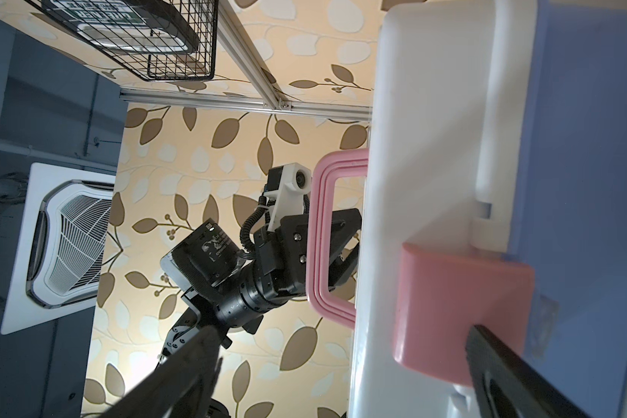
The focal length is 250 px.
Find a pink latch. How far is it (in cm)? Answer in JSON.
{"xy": [458, 308], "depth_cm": 9.8}
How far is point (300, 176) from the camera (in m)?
0.31
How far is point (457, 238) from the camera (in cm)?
10.8
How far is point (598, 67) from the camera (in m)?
0.10
